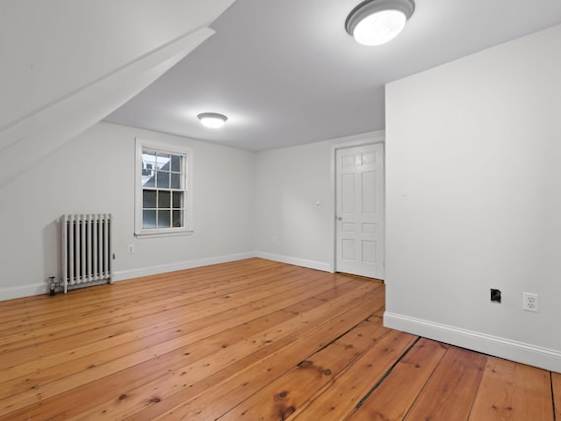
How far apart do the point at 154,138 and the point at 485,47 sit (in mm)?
4167

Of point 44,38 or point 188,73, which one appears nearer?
point 44,38

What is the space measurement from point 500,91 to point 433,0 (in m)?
0.96

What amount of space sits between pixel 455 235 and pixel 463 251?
0.14 metres

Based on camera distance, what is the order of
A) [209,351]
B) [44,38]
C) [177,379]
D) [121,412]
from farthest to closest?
[209,351]
[177,379]
[121,412]
[44,38]

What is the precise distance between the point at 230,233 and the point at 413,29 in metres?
4.44

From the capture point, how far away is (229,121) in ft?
12.7

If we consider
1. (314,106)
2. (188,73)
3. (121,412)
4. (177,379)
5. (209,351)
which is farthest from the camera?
(314,106)

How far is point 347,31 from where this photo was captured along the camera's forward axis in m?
1.89

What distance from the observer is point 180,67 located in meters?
2.35

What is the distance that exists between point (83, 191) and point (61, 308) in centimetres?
157

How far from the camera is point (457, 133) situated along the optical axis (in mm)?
2291

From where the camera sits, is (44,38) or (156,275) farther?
(156,275)

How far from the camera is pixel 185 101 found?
3.08m

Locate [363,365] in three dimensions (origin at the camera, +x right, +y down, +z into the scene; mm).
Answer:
(567, 1071, 1958)

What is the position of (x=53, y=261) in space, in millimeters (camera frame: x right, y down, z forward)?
(-2882, 652, 3410)

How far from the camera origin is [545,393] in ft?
5.61

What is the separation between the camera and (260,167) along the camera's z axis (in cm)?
596

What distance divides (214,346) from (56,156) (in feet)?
10.5

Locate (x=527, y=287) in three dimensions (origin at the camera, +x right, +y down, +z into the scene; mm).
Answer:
(1718, 537, 2027)

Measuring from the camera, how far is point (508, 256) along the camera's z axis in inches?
82.7

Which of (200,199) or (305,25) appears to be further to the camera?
(200,199)

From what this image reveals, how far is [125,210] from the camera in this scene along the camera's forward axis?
406cm
